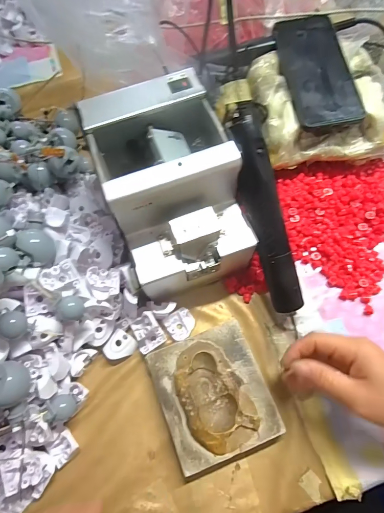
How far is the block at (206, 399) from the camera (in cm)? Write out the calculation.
Edges: (187, 338), (235, 457)
Actual size ≈ 12.9 cm
Apparent size = √((235 − 187)² + (457 − 338)²) = 128 px
Focal length ≈ 320 px
Depth = focal length × actual size ÷ apparent size = 320 × 12.9 ÷ 128 = 32.2 cm
